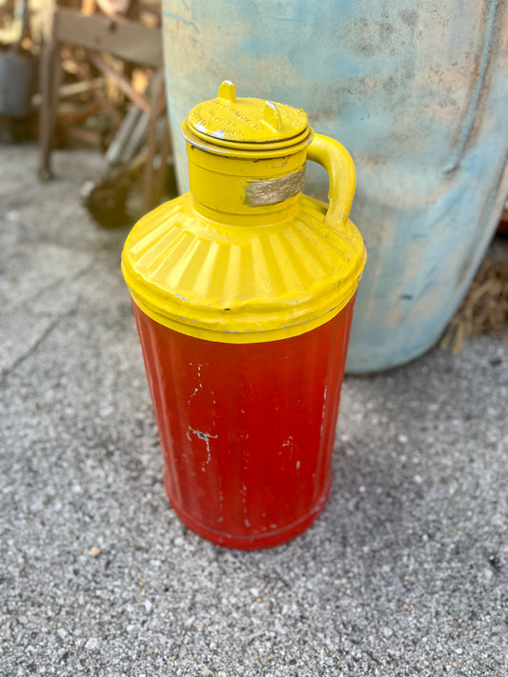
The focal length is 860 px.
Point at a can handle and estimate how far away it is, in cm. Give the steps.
Position in the image: (336, 177)
Opposite edges: (326, 136), (345, 224)
Apparent size = √((345 - 326)² + (224 - 136)²) = 90 px
True size ≈ 10.1 cm
Distance from the camera = focal length · true size / apparent size = 860 · 10.1 / 90 = 96.5 cm
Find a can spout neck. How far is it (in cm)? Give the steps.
Position in the image: (245, 185)
Opposite edges: (191, 181), (302, 188)
Apparent size = √((302 - 191)² + (188 - 181)²) = 111 px
True size ≈ 11.8 cm
Distance from the camera = focal length · true size / apparent size = 860 · 11.8 / 111 = 91.4 cm
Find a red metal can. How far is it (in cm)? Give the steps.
Position in the image: (248, 323)
Opposite edges: (240, 547), (252, 102)
Apparent size = √((252 - 240)² + (547 - 102)²) = 445 px
True size ≈ 49.8 cm
Distance from the camera = focal length · true size / apparent size = 860 · 49.8 / 445 = 96.2 cm
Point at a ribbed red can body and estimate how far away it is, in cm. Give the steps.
Position in the image: (246, 428)
Opposite edges: (242, 344), (254, 547)
Apparent size = √((254 - 242)² + (547 - 344)²) = 203 px
True size ≈ 24.7 cm
Distance from the camera = focal length · true size / apparent size = 860 · 24.7 / 203 = 104.6 cm
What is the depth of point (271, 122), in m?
0.889
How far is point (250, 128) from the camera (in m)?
0.888
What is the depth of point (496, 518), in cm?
125.0
